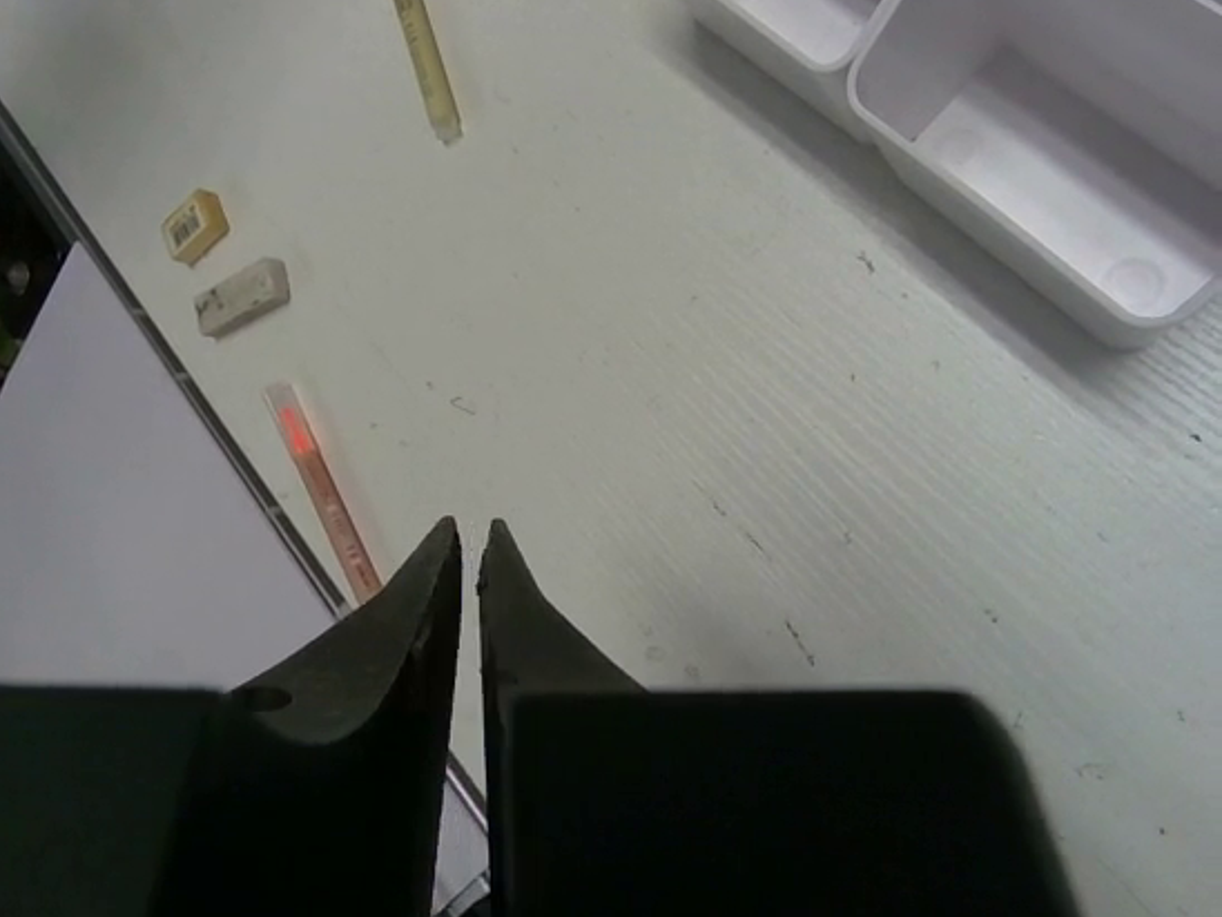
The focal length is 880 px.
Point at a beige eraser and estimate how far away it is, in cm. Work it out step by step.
Position in the image: (192, 230)
Edge pixels: (170, 252), (219, 203)
Apparent size = sqrt((219 - 170)^2 + (252 - 203)^2) = 69 px
Physical size: about 3.6 cm
Distance = focal length * physical size / apparent size = 880 * 3.6 / 69 = 45.9 cm
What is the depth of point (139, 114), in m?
0.479
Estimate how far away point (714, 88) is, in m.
0.306
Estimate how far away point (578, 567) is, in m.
0.334
